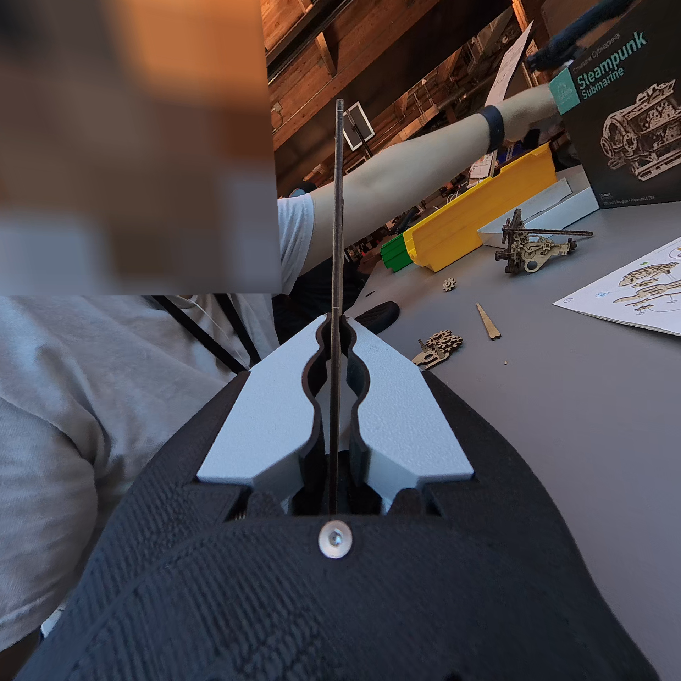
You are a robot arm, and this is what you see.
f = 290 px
### How far back from the lens is the spot at pixel x=457, y=333?
317 mm

### Which is farther away in this picture, the spot at pixel x=600, y=297 or the spot at pixel x=529, y=508?
The spot at pixel x=600, y=297

### What's the spatial distance between the spot at pixel x=529, y=508 and the spot at pixel x=505, y=127?
551 mm

### Straight-line distance, the spot at pixel x=600, y=297 to the spot at pixel x=197, y=450?
290 mm

### How far from the camera would you say the spot at pixel x=505, y=127 is?
427 mm

### How far is the spot at pixel x=197, y=450 from where the picture was taken?
70 mm

### Which is the closer of the two, the spot at pixel x=151, y=417 or the spot at pixel x=391, y=539?
The spot at pixel x=391, y=539

